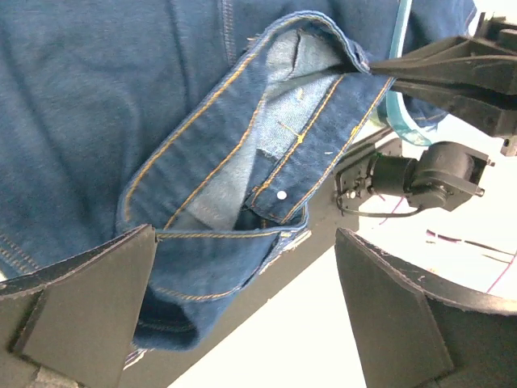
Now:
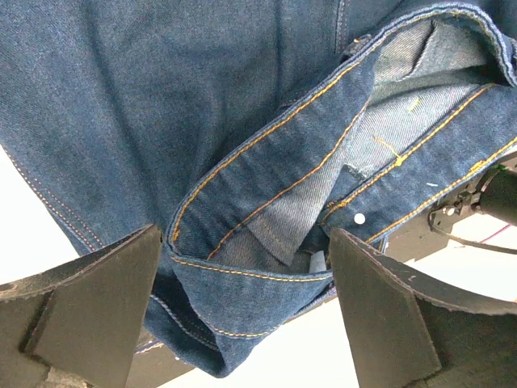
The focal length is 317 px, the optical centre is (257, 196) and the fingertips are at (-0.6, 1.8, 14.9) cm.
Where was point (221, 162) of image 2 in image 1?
[154, 154]
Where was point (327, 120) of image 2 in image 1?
[239, 102]
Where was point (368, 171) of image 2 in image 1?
[279, 154]
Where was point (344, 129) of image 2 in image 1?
[253, 111]
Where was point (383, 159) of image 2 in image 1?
[288, 141]
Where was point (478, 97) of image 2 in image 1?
[340, 82]
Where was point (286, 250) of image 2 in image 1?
[225, 224]
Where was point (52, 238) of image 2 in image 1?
out of view
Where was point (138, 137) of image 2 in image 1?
[62, 148]
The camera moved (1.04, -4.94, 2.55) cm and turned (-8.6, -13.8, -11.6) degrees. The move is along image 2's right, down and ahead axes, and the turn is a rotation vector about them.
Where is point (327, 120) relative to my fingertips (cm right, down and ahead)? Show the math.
Match in image 1: (239, 102)
Lens distortion: small
Without the rotation = (239, 102) rotated by (8.6, 13.8, 11.6) degrees = (343, 51)
Disparity in y = 51 − 120 = -69 px
Pixels from centre = 51 − 196 = -145 px
Depth = (focal length × move down − pixels from centre × move ahead) / disparity = (317 × (-4.94) − (-145) × 2.55) / (-69) = (-1565.98 − (-369.75)) / (-69) = -1196.23 / (-69) = 17.3 cm
Right of the camera = (x − centre x) × depth / focal length = (327 − 257) × 17.3 / 317 = 3.8 cm
Down from the camera = (y − centre y) × depth / focal length = (120 − 196) × 17.3 / 317 = -4.1 cm
From the fingertips = (right, down, depth) − fingertips = (3.8, -4.1, 17.3) − (-0.6, 1.8, 14.9) = (4.4, -5.9, 2.4) cm
Is that point where the fingertips would close? no
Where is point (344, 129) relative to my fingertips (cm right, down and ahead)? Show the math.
Match in image 1: (253, 111)
Lens distortion: small
Without the rotation = (253, 111) rotated by (8.6, 13.8, 11.6) degrees = (356, 63)
Disparity in y = 63 − 129 = -66 px
Pixels from centre = 63 − 196 = -133 px
Depth = (focal length × move down − pixels from centre × move ahead) / disparity = (317 × (-4.94) − (-133) × 2.55) / (-66) = (-1565.98 − (-339.15)) / (-66) = -1226.83 / (-66) = 18.6 cm
Right of the camera = (x − centre x) × depth / focal length = (344 − 257) × 18.6 / 317 = 5.1 cm
Down from the camera = (y − centre y) × depth / focal length = (129 − 196) × 18.6 / 317 = -3.9 cm
From the fingertips = (right, down, depth) − fingertips = (5.1, -3.9, 18.6) − (-0.6, 1.8, 14.9) = (5.7, -5.7, 3.7) cm
Is that point where the fingertips would close? no
